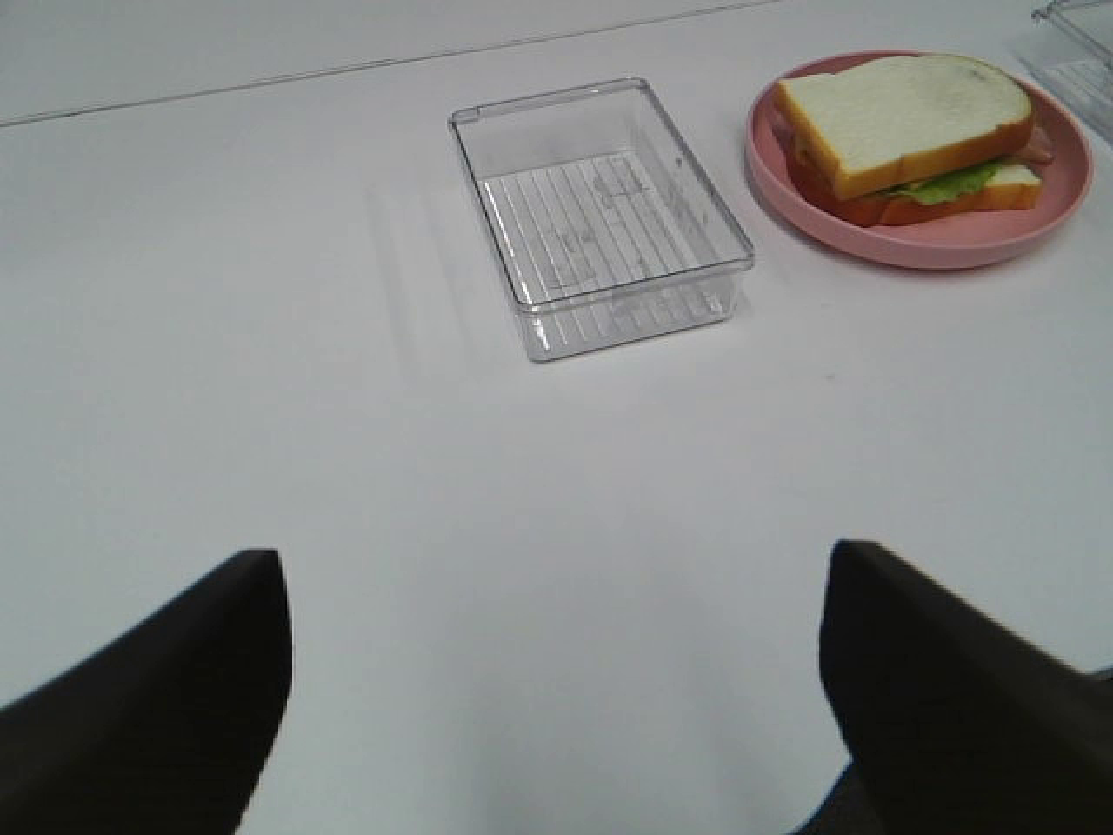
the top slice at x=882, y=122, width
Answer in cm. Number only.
14.1

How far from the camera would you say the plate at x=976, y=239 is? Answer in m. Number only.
0.520

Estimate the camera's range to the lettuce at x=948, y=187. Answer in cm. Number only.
52.2

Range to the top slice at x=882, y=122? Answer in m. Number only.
0.520

